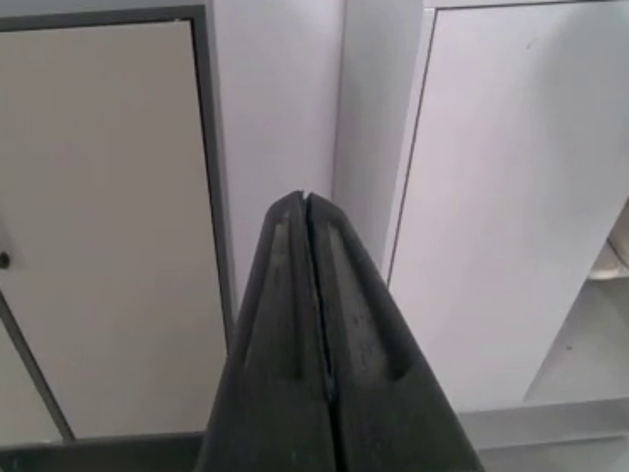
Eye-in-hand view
Between the surface at (420, 26) and the surface at (612, 455), the nearer to the camera turns out to be the surface at (420, 26).
Seen from the camera, the surface at (164, 58) lies at a depth of 413 millimeters.
The depth of the surface at (7, 239) is 514 millimeters.
